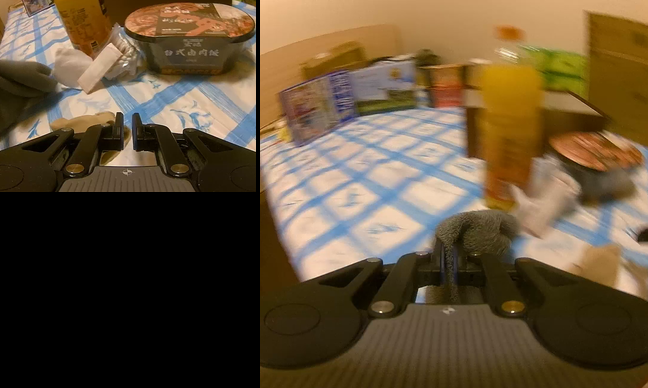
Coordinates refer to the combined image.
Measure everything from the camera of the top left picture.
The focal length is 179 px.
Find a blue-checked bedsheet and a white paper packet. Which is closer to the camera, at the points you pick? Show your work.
Blue-checked bedsheet: pixel (235, 100), depth: about 21.9 cm
White paper packet: pixel (101, 66), depth: about 28.4 cm
Comparison: 21.9 < 28.4
Closer: blue-checked bedsheet
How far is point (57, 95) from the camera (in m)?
0.30
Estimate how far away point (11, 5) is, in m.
1.26
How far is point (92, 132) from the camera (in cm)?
8.6
